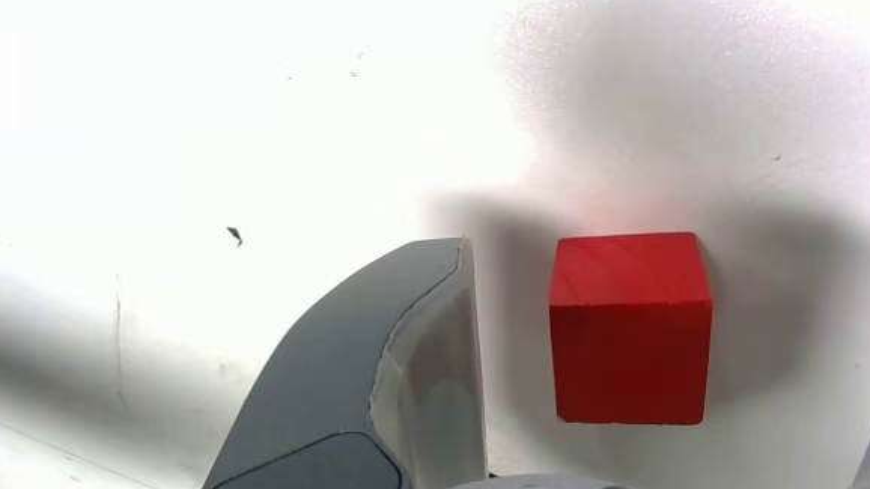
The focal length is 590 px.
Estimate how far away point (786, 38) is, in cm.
14.0
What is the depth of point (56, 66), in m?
0.18
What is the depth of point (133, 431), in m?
0.28
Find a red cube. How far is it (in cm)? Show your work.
Location: (631, 309)
Edge pixels: (551, 328), (709, 328)
Apparent span = 709 - 551 = 158 px
Actual span ≈ 3.7 cm
Distance from the camera = focal length · actual span / apparent span = 590 · 3.7 / 158 = 13.8 cm
